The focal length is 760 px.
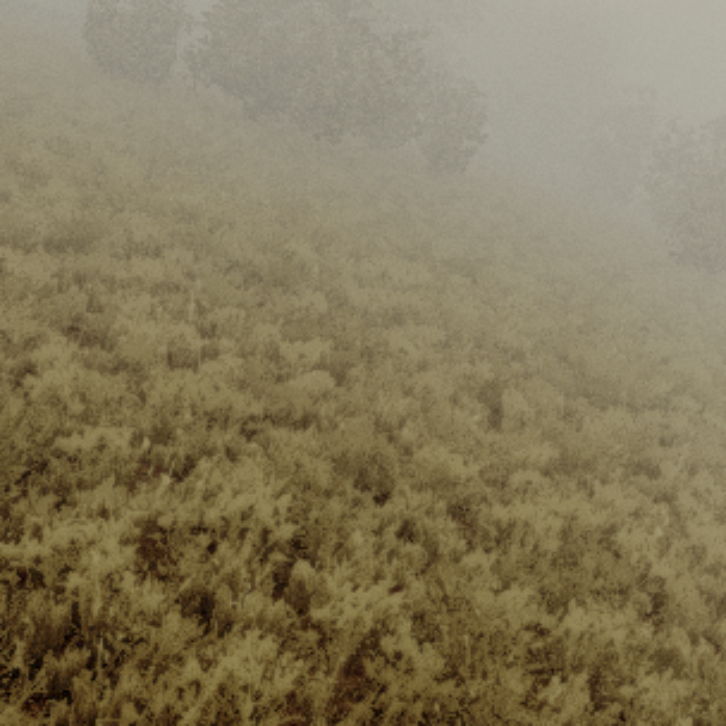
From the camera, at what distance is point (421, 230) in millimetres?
18152

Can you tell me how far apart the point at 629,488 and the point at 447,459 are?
2.31 metres

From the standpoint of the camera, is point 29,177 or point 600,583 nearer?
point 600,583

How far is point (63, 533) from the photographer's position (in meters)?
4.74

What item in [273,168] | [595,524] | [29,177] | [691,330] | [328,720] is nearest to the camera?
[328,720]

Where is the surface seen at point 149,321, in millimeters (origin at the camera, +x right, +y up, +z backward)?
(-2242, 507, -8627)

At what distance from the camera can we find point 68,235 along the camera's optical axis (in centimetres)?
1080

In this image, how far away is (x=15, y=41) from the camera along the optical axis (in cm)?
2945

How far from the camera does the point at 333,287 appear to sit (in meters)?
12.1

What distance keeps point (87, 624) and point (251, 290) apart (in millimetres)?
6724

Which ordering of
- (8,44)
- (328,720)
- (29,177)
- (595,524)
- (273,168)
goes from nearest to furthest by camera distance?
(328,720)
(595,524)
(29,177)
(273,168)
(8,44)

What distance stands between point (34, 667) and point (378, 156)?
30.3 meters

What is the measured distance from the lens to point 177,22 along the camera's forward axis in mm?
29596

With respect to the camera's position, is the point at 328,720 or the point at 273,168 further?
the point at 273,168

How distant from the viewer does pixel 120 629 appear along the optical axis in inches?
191

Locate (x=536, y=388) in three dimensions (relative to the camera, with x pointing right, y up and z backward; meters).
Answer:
(2.28, -0.30, -9.84)

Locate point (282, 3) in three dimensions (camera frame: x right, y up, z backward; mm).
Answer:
(-2758, 12618, -25892)

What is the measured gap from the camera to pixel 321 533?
6.15m

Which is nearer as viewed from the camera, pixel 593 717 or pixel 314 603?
pixel 593 717

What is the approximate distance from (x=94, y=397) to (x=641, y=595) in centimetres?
485

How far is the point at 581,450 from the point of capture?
830cm

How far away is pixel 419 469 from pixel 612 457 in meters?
2.75

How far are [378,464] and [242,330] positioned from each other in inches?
114
